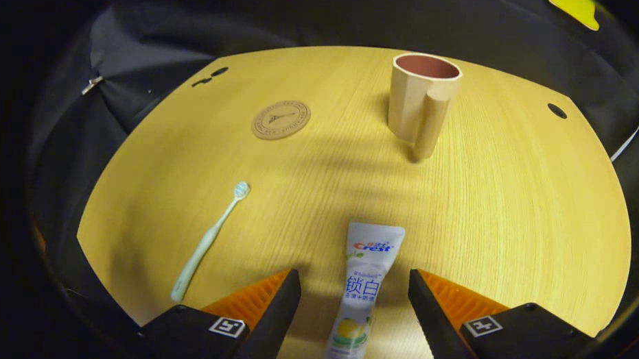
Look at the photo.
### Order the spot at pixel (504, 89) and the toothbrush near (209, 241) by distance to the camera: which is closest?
the toothbrush near (209, 241)

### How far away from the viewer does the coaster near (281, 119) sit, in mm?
It's 321 millimetres away.

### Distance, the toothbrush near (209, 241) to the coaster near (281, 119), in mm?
They're about 218 millimetres apart.

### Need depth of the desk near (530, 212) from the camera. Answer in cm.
It's 16.6 centimetres away.

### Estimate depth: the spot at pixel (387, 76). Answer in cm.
About 35.9 centimetres from the camera.

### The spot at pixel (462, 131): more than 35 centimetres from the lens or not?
No.

